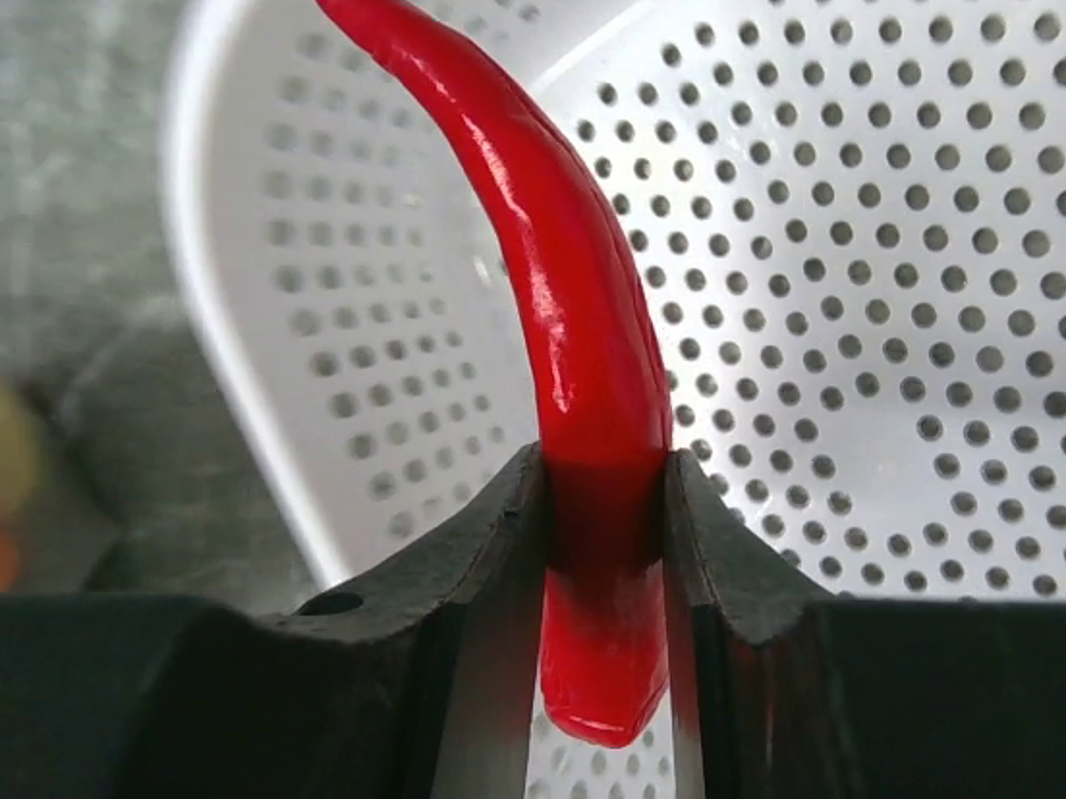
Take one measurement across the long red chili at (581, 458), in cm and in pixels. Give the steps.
True span ≈ 13.3 cm
Edge pixels: (440, 24), (659, 698)
Span in pixels = √((659 − 440)² + (698 − 24)²) = 709 px
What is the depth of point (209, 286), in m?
0.17
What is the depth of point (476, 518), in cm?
10.5
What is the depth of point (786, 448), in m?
0.23
